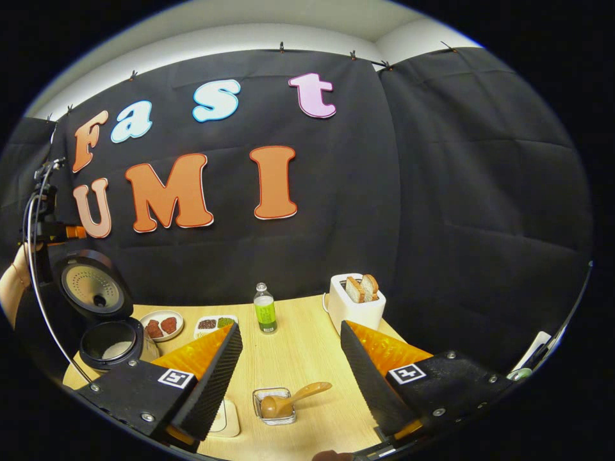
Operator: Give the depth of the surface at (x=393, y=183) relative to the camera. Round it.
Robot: 92 cm
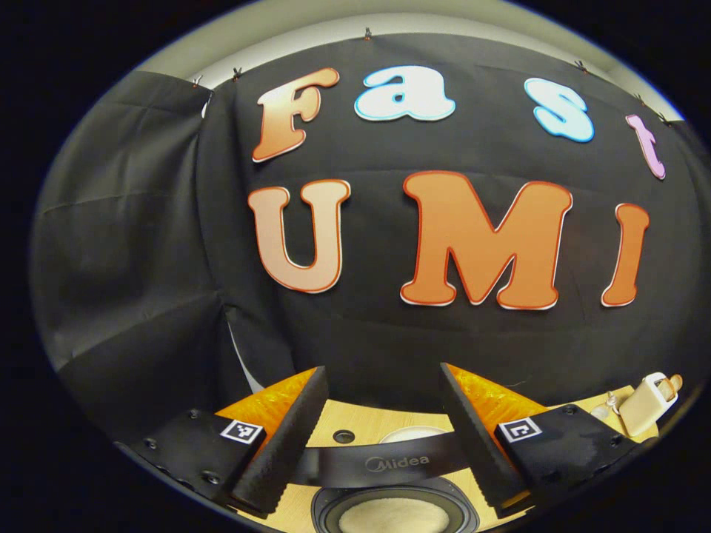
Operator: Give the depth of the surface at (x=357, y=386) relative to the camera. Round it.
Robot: 63 cm
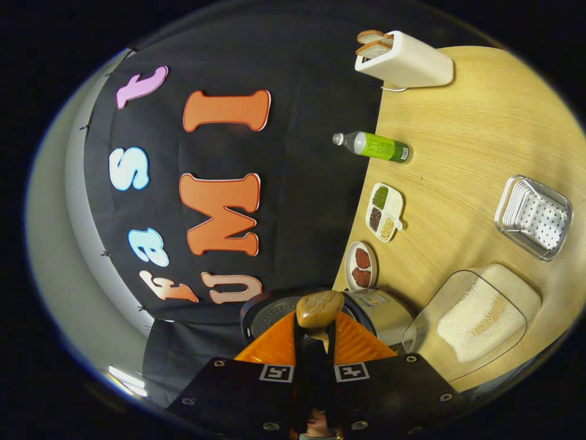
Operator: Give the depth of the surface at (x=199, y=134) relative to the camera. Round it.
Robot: 59 cm
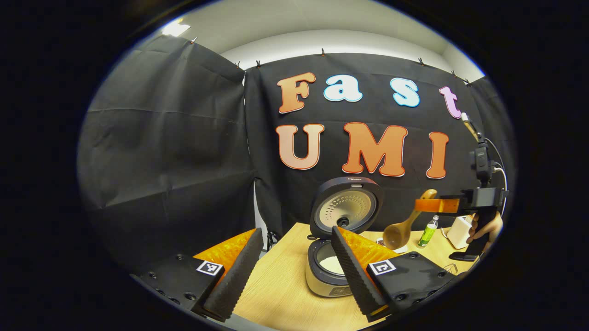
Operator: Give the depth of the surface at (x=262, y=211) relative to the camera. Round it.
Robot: 113 cm
